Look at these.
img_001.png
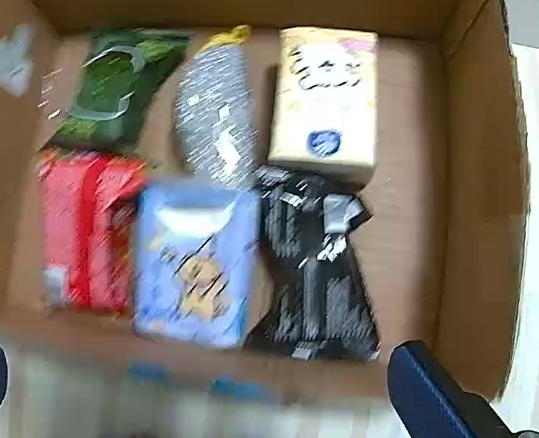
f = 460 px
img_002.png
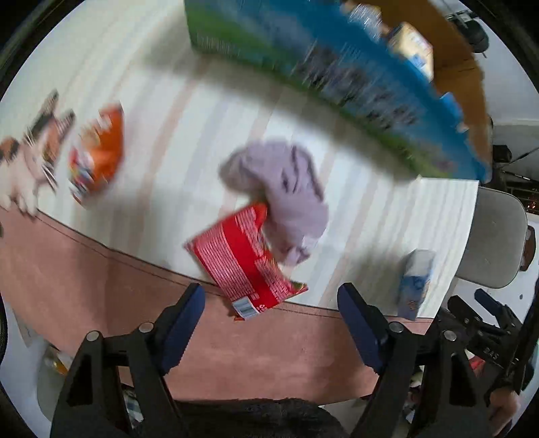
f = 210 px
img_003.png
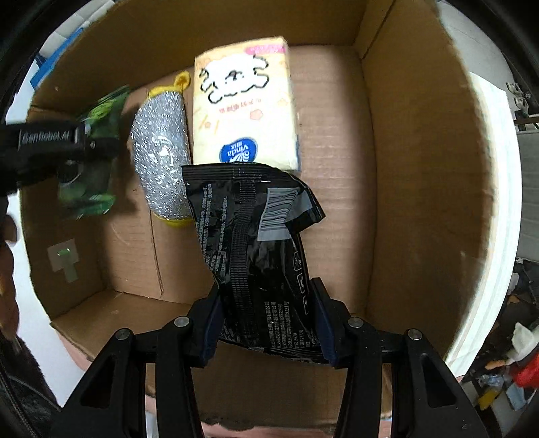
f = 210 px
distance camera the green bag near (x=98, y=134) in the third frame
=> 113 millimetres
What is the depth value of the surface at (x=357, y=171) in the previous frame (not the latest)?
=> 178 millimetres
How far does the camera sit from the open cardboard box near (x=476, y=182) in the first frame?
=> 245 millimetres
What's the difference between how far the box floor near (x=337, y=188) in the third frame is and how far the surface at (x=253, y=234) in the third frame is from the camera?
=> 30 millimetres
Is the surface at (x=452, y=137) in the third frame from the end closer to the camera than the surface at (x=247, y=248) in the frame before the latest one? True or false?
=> False
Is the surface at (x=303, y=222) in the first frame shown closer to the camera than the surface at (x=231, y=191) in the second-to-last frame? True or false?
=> False
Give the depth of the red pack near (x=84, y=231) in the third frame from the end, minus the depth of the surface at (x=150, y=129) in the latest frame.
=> 150 millimetres
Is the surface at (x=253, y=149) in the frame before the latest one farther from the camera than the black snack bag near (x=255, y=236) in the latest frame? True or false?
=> True
